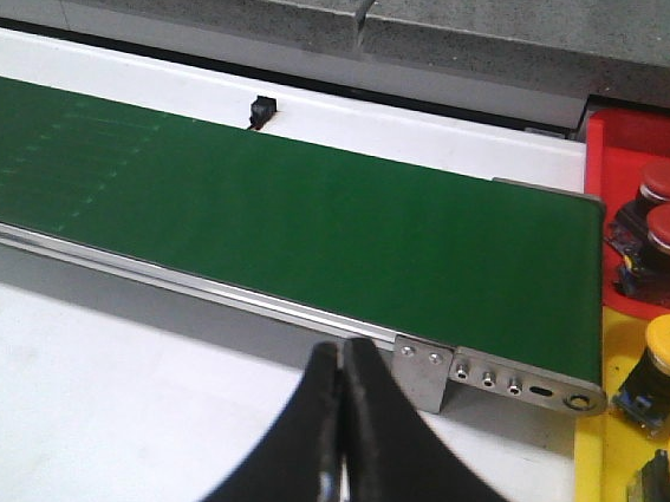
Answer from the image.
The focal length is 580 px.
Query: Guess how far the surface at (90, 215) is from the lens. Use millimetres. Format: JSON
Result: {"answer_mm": 391}
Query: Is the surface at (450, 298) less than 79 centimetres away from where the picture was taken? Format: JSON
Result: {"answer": true}
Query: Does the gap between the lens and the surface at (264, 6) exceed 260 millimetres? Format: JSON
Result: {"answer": true}
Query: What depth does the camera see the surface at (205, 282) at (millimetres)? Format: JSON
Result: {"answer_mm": 356}
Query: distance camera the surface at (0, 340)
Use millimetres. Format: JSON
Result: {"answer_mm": 406}
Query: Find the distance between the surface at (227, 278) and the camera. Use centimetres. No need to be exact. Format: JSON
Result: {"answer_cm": 35}
